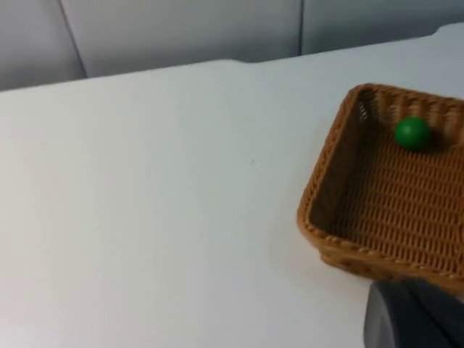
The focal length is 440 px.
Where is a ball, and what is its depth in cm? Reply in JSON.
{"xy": [412, 133], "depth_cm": 58.0}
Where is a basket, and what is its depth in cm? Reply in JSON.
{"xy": [362, 255], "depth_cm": 43.3}
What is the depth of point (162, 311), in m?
0.455
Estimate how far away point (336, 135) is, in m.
0.550
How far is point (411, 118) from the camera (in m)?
0.598
